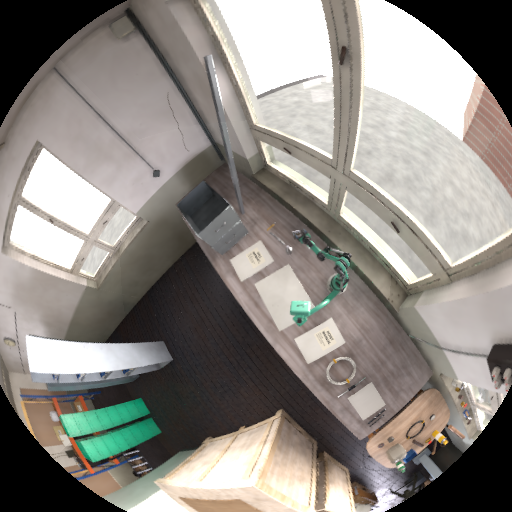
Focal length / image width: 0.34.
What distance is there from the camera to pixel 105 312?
218.8cm

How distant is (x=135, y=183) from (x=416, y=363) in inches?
118.48

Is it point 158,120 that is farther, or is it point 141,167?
point 141,167

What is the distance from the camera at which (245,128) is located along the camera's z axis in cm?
109.1

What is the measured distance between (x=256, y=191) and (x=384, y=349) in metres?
1.730

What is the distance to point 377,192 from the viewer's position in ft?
2.082

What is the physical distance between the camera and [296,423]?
4.598 ft

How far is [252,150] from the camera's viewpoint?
4.271 feet

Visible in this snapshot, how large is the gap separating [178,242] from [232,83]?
218.1 centimetres

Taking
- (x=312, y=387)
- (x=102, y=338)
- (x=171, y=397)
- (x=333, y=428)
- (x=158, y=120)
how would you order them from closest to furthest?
(x=312, y=387) → (x=158, y=120) → (x=333, y=428) → (x=171, y=397) → (x=102, y=338)

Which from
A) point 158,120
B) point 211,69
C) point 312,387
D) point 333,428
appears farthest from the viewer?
point 333,428

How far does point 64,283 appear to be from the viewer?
128.2 cm

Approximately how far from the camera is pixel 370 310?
0.993 m

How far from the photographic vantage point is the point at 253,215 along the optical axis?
149.5 cm

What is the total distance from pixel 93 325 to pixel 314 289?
3887 millimetres

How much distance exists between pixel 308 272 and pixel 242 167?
1.238 meters

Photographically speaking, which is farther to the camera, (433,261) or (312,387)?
(312,387)

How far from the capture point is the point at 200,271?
8.081ft

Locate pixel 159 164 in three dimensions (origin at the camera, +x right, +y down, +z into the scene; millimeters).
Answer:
(-998, -947, 1419)

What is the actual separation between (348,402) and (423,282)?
96.6 cm

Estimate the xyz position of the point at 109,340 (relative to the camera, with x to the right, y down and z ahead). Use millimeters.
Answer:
(-3383, 1951, 2625)

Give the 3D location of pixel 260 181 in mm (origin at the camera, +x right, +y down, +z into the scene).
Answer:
(41, -679, 1476)

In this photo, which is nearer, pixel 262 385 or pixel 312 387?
pixel 312 387
